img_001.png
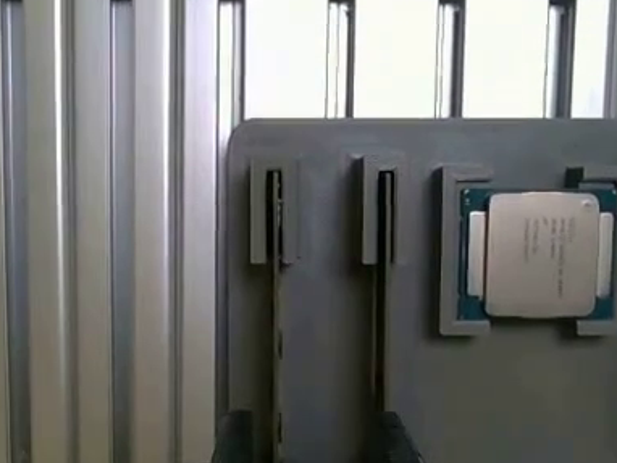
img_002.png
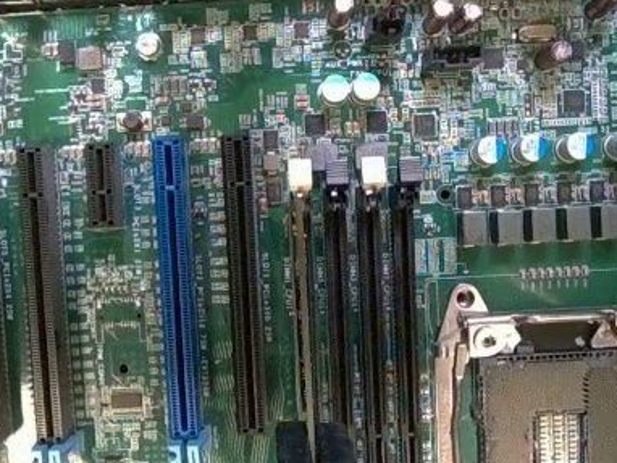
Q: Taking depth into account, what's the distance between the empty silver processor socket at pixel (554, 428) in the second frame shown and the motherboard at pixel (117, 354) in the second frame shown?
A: 141 mm
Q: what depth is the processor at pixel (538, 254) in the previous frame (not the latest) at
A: 218 mm
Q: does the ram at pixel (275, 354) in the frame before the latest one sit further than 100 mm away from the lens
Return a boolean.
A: True
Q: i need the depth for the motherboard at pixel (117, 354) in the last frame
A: 197 mm
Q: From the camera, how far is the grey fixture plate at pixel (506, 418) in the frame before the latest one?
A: 234 mm
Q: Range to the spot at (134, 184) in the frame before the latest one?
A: 233 mm
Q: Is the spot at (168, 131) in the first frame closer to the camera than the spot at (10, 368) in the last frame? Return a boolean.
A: False
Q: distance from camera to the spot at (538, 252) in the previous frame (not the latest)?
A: 218 mm
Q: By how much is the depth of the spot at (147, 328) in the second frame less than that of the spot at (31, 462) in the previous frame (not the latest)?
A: 35 mm
